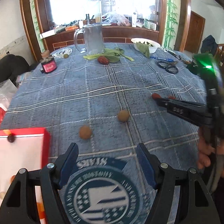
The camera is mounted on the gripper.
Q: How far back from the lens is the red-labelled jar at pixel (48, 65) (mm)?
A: 326
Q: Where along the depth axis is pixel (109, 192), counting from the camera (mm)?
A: 129
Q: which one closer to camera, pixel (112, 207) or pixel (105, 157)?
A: pixel (112, 207)
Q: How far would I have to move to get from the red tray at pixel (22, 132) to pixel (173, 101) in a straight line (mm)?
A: 297
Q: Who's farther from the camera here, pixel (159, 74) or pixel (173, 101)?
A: pixel (159, 74)
